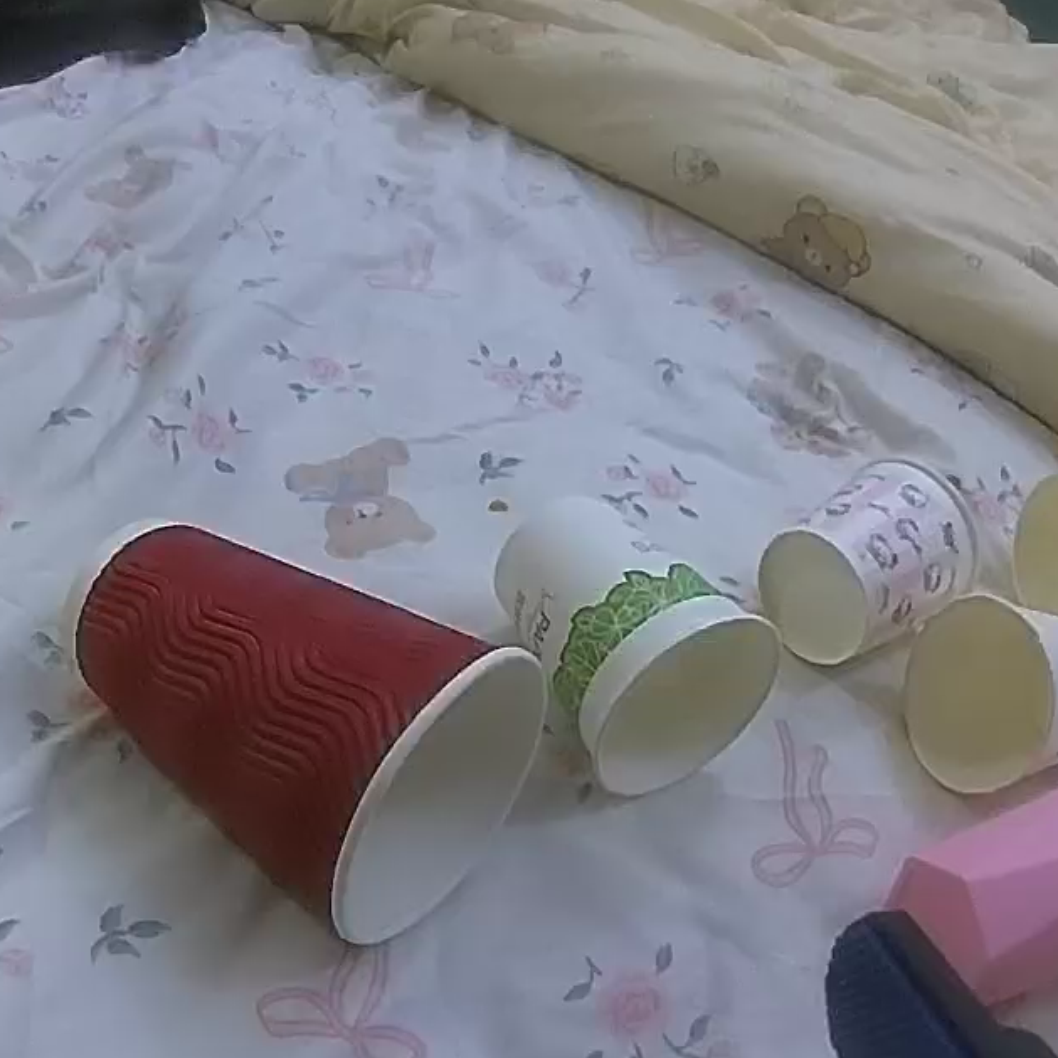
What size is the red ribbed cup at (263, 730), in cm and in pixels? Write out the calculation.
True span ≈ 13.2 cm
Opposite edges: (75, 659), (498, 819)
Span in pixels = sqrt((498 - 75)^2 + (819 - 659)^2) = 452 px
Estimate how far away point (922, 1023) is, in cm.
8.5
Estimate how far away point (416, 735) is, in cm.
23.0
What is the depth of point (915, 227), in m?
0.51
